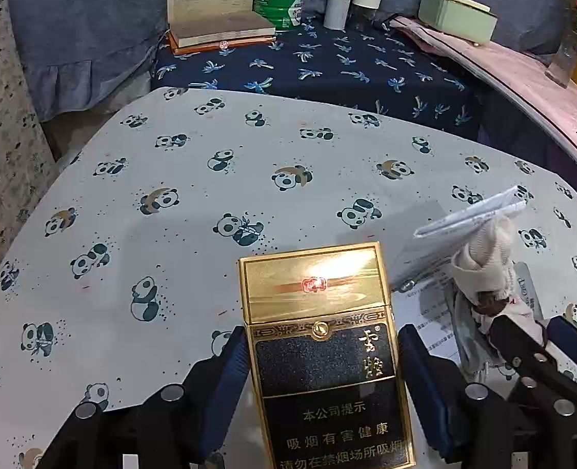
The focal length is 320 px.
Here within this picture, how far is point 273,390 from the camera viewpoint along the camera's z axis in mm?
100

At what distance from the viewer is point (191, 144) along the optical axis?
0.30 m

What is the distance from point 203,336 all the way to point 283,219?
0.350ft

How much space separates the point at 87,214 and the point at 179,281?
0.397 ft

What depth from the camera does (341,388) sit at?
10.0 cm

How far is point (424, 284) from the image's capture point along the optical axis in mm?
209

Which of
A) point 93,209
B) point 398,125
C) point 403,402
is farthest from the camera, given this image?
point 398,125

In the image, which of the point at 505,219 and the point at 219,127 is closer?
the point at 505,219

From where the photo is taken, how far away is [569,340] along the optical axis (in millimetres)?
130

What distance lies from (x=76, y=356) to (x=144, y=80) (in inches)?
28.15

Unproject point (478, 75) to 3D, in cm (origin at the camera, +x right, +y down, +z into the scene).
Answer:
(39.9, -35.4, 52.9)

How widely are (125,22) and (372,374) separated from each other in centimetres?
79.1

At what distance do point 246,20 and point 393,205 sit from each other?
0.58m

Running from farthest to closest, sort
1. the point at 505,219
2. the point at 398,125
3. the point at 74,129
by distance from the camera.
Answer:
the point at 74,129 > the point at 398,125 > the point at 505,219

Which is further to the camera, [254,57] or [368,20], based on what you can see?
[368,20]

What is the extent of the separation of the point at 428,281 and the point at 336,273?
12.8 centimetres

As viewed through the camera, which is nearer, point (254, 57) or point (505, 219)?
point (505, 219)

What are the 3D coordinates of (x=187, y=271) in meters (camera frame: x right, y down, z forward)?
(-0.070, 0.024, 0.208)

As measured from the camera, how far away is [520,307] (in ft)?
0.52

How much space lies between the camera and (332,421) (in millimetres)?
95

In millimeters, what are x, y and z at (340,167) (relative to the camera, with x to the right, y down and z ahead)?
(48, -62, 285)

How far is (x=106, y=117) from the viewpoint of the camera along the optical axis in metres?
0.70

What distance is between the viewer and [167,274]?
0.673 feet
